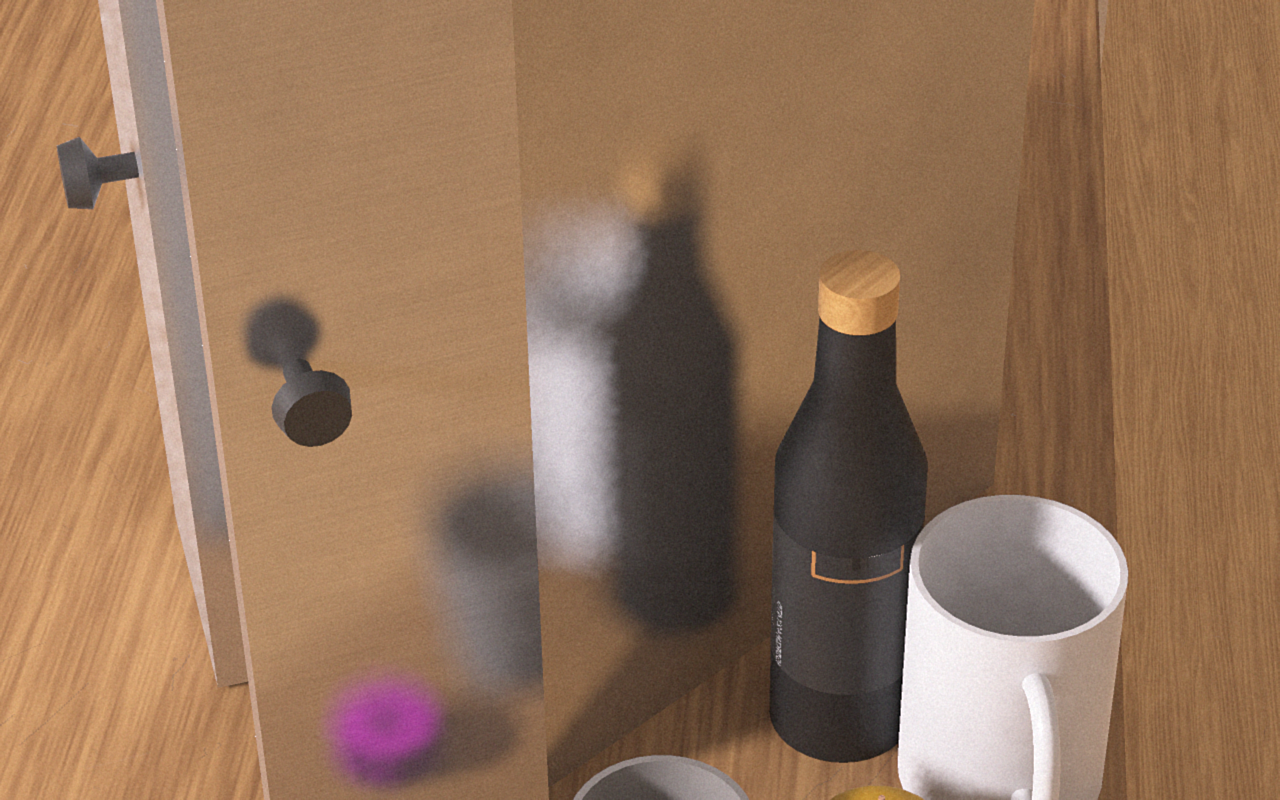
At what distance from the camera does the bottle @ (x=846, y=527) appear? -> Maybe 114.5cm.
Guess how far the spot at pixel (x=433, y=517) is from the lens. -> Roughly 109.1cm.
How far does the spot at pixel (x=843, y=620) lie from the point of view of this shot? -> That's 117.7cm.
